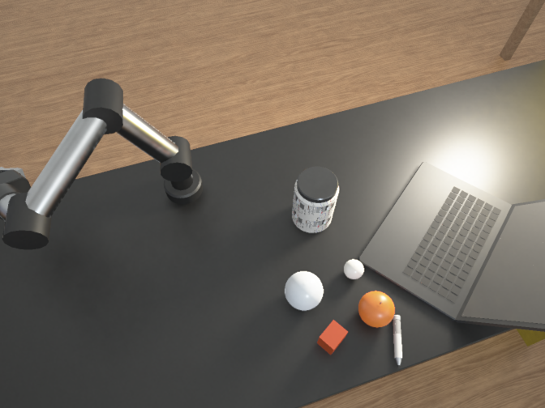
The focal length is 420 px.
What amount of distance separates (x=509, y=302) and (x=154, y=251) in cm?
69.4

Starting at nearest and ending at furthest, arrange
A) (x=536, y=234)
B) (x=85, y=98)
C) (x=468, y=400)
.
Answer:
(x=85, y=98) → (x=536, y=234) → (x=468, y=400)

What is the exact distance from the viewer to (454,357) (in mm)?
1649

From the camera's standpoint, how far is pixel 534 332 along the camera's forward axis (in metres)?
1.614

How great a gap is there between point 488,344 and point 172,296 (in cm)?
139.9

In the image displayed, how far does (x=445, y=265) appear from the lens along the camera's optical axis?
87.1 cm

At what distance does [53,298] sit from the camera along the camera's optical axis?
835 mm

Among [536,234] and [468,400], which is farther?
[468,400]

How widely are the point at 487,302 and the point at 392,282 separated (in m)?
0.173

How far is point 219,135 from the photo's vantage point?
2.237 meters

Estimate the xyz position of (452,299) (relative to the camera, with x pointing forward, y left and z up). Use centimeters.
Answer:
(83.2, -35.5, -18.9)

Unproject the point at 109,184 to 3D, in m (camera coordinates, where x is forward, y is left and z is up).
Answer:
(0.983, 0.388, 0.045)

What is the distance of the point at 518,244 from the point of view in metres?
0.844

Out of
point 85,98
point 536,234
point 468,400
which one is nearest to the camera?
point 85,98

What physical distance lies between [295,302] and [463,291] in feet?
1.125

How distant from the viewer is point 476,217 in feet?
3.062

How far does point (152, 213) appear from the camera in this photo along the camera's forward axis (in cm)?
94.3

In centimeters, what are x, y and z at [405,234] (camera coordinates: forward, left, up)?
(91.0, -28.6, -6.6)

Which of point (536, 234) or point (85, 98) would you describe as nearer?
point (85, 98)

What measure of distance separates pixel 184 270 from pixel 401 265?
452 mm

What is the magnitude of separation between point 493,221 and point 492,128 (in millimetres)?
296

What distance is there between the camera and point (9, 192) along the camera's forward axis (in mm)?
712
